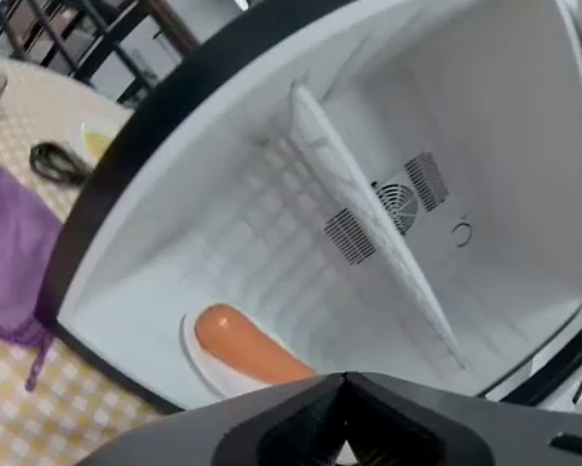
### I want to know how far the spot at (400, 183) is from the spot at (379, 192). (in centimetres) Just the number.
3.3

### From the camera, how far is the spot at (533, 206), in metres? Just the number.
0.180

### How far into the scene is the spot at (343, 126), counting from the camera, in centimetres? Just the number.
25.8

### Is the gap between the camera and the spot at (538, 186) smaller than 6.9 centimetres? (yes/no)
No.

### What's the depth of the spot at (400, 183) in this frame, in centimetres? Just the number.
28.2

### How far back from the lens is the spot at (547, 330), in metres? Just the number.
0.150

